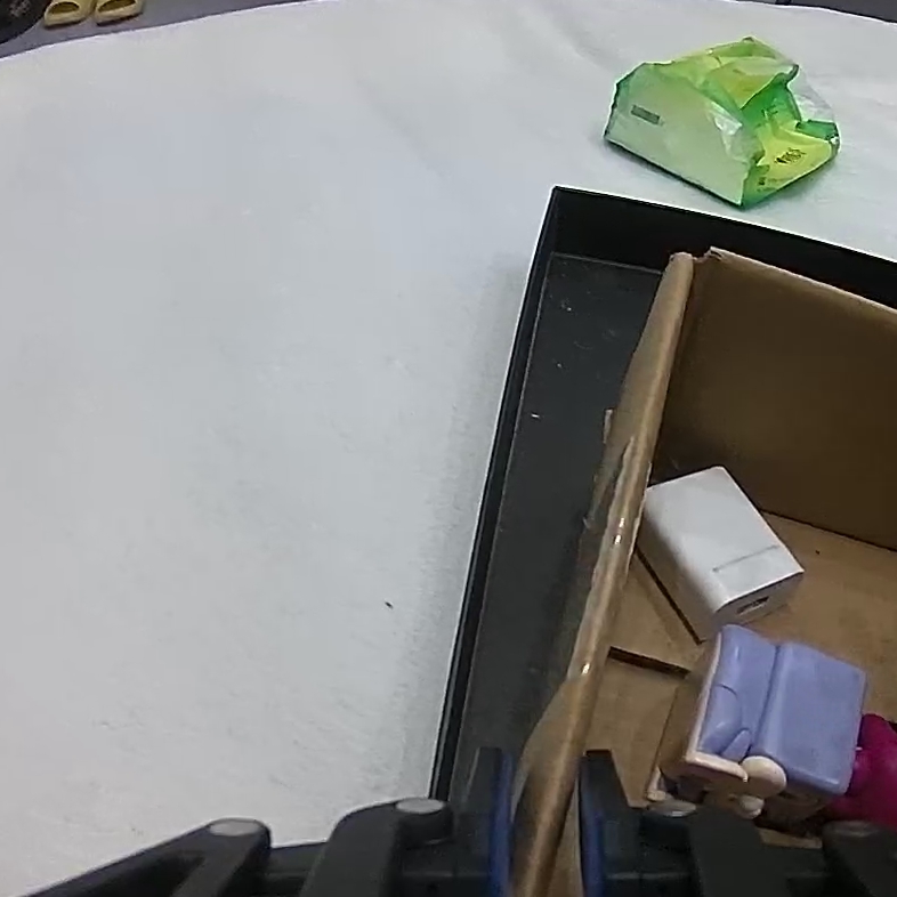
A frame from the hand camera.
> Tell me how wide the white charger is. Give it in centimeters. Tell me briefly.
About 3.9 cm across.
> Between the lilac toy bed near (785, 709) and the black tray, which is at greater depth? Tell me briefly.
The black tray.
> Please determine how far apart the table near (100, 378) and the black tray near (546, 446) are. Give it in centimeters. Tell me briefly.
Just about 18.3 cm.
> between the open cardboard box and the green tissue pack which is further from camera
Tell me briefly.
I think the green tissue pack.
